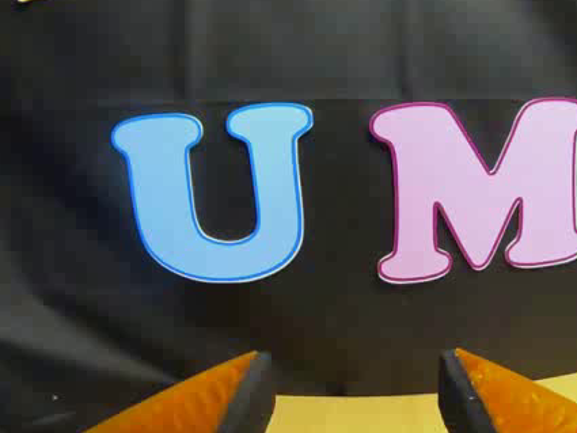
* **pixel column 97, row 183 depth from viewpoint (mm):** 705
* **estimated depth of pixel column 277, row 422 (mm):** 748
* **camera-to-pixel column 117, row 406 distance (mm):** 812
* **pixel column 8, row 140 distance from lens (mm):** 723
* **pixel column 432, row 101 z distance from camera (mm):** 598
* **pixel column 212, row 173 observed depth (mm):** 673
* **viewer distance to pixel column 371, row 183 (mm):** 641
